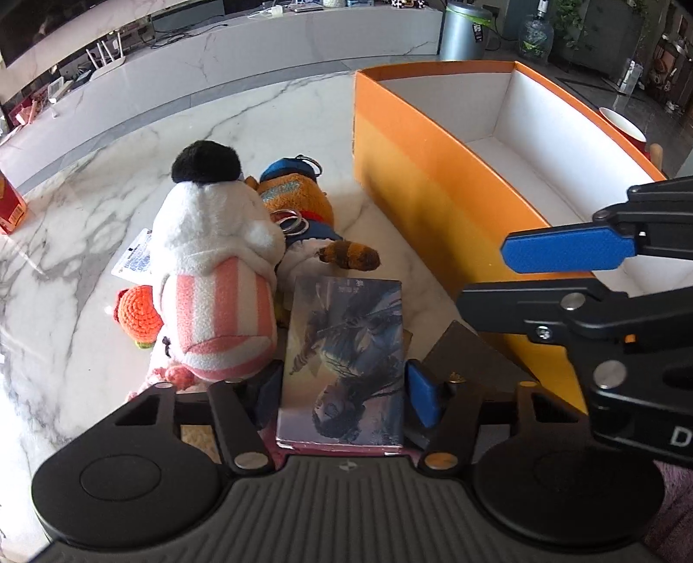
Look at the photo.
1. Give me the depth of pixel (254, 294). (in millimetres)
It's about 143 millimetres away.
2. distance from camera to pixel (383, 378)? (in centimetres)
Maybe 12.9 centimetres.
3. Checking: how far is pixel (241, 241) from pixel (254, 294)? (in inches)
approx 1.0 inches
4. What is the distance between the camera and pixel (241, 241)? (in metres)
0.146 metres.
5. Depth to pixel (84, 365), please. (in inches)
Roughly 8.1 inches.
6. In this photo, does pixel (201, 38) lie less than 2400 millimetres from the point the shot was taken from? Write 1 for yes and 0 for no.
1
